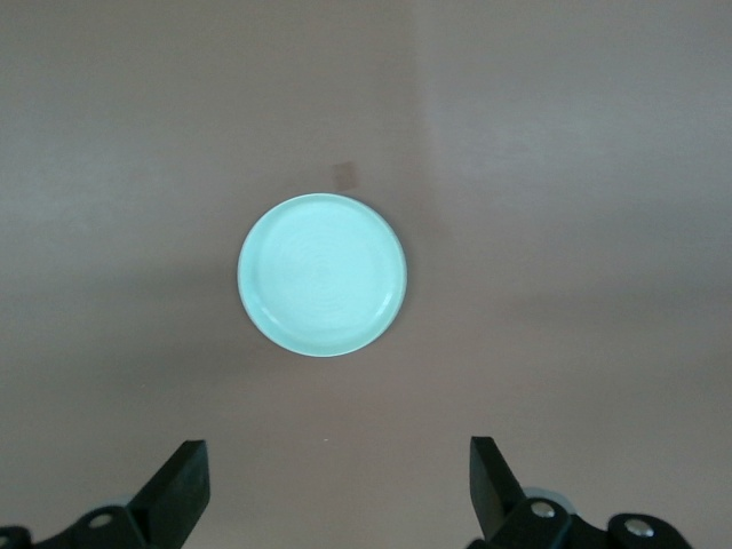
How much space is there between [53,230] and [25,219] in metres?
0.031

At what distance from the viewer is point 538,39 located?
1.553ft

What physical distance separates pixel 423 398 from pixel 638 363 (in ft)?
0.886

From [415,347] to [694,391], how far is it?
14.21 inches

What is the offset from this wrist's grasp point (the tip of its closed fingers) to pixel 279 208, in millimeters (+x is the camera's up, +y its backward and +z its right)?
(141, -330, -90)

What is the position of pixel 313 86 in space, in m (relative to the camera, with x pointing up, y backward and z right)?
(0.208, -0.475, -0.060)

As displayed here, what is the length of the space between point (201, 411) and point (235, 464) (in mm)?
82

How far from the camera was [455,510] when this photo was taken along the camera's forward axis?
0.575 m

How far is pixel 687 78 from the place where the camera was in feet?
1.595

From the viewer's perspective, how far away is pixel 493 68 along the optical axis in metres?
0.477

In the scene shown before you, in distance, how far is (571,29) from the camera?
473mm

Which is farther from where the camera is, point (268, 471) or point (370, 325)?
point (268, 471)

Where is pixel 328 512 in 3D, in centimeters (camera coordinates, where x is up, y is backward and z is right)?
(-30.2, -57.0, -5.3)

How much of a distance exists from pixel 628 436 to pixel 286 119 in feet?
1.874

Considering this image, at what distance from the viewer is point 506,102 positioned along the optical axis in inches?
19.08

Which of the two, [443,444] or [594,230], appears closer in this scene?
[594,230]

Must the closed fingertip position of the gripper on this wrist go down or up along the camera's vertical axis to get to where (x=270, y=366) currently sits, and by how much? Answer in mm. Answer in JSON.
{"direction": "down", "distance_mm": 42}

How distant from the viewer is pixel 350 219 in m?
0.499

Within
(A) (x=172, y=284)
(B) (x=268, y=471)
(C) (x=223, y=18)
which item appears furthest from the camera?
(B) (x=268, y=471)

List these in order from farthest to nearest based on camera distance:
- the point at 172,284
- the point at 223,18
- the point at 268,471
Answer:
the point at 268,471, the point at 172,284, the point at 223,18

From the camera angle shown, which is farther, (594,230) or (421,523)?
(421,523)

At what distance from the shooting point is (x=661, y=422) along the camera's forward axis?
561 millimetres

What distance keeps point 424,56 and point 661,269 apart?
37.0 cm

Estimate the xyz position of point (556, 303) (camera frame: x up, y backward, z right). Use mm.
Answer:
(-29, -528, 223)

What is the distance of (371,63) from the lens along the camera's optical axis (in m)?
0.472

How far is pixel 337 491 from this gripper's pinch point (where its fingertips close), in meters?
0.453

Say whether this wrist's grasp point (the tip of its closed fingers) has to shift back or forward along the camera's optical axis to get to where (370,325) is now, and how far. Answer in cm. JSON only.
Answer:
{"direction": "forward", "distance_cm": 35.6}
